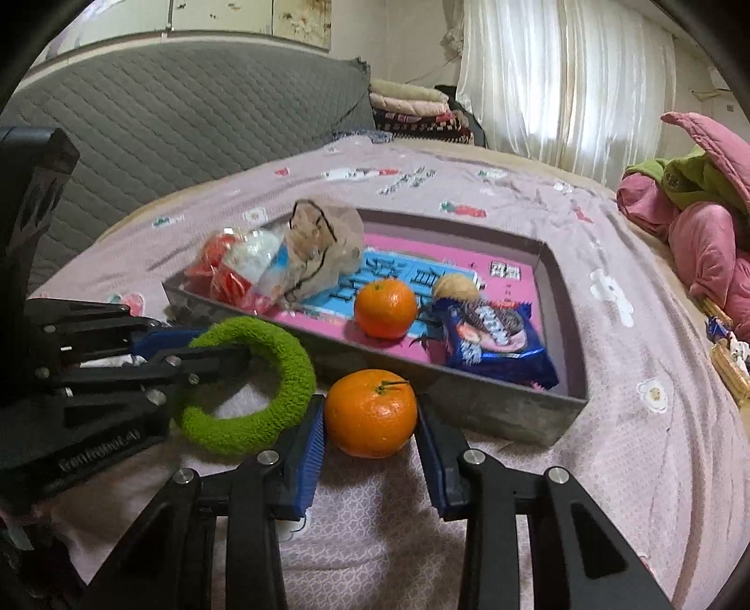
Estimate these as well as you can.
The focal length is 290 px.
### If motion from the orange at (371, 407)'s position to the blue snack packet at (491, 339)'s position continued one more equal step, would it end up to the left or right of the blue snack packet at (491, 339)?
right

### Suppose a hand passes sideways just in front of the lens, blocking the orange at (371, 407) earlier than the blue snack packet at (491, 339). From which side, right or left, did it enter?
left

